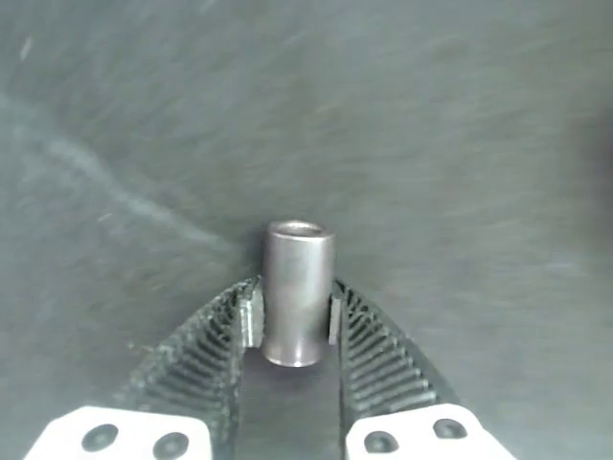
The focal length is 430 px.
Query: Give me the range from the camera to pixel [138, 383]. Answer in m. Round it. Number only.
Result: 0.09
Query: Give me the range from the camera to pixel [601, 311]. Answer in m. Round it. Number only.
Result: 0.15
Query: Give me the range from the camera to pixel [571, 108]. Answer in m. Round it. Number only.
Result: 0.14
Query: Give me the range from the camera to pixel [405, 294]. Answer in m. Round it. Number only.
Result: 0.15
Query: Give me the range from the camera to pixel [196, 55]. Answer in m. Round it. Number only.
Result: 0.14
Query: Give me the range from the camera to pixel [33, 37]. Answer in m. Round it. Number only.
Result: 0.14
